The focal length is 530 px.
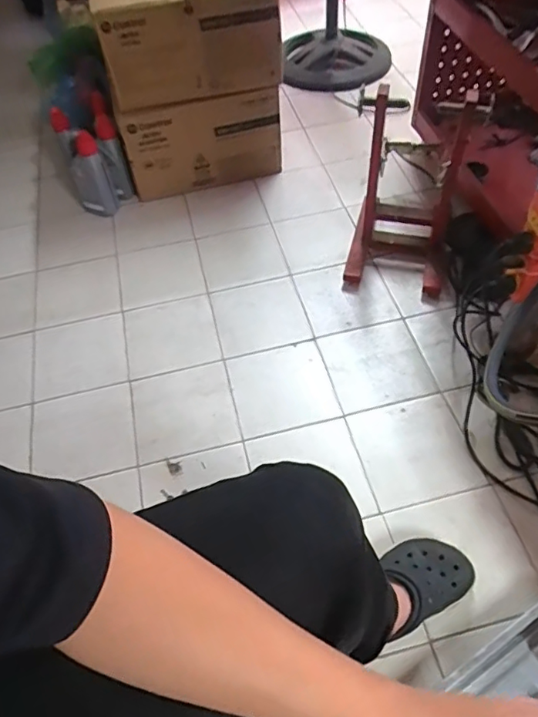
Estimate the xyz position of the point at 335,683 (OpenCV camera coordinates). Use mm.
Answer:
(39, 189, 310)

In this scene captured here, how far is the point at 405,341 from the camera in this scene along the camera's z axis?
1.149m

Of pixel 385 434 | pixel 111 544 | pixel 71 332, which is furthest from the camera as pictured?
pixel 71 332

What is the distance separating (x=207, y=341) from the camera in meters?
1.158

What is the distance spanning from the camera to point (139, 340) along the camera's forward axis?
118.2 cm

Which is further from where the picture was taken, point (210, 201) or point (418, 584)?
point (210, 201)

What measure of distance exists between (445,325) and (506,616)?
0.582 m

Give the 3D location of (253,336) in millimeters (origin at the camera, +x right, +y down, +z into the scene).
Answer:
(-35, -48, 1172)

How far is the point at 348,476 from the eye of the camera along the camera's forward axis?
0.980 m

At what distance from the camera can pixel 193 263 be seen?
4.438 ft

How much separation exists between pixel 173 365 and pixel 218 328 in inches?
5.15

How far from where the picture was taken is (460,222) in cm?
133.6

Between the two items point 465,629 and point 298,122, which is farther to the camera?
point 298,122

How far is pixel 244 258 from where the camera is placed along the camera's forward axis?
53.19 inches

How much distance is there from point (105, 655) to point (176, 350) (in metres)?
0.885

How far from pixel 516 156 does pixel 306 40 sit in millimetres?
1001

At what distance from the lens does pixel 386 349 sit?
3.750ft

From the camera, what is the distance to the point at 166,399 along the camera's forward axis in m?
1.106

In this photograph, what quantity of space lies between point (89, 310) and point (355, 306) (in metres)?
0.659

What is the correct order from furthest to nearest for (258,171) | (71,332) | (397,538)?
1. (258,171)
2. (71,332)
3. (397,538)

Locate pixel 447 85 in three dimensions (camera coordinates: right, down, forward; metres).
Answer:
(0.500, -0.766, 1.494)

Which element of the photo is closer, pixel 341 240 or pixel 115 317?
pixel 115 317

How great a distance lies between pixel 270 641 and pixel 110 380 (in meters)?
0.898
